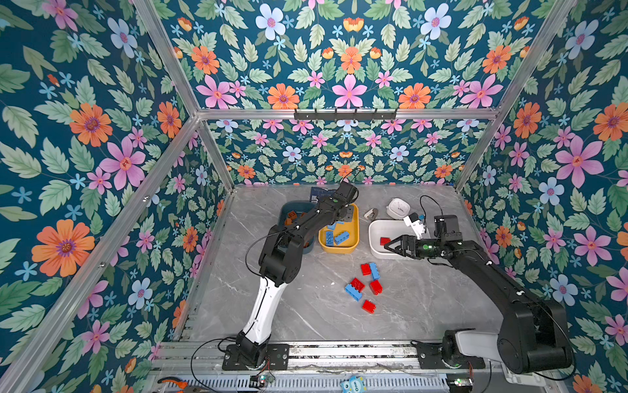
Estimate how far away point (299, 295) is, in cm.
88.3
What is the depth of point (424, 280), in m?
0.916
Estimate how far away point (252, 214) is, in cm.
111.6
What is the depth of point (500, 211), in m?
0.969
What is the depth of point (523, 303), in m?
0.442
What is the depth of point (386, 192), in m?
1.197
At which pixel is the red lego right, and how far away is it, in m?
(374, 285), 0.881 m
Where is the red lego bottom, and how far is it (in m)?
(367, 306), 0.853 m
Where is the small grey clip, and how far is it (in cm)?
(371, 214), 108.7 cm
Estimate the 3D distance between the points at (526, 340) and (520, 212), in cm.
61.6
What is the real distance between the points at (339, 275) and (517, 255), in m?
0.669
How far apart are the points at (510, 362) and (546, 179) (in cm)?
60.4
